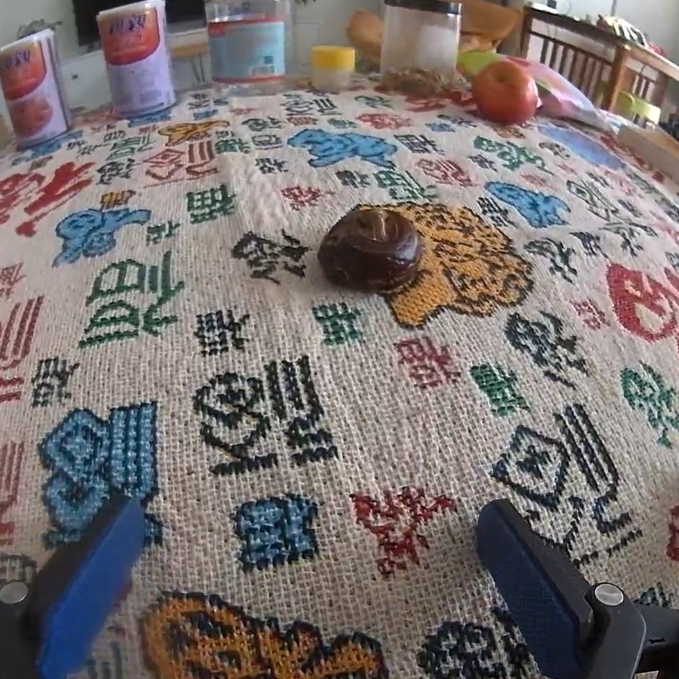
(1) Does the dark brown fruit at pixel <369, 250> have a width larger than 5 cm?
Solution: no
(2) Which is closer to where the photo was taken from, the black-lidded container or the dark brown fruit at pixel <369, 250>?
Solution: The dark brown fruit is closer to the camera.
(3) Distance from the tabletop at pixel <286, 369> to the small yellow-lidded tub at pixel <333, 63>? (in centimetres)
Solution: About 37.0 cm, straight-line.
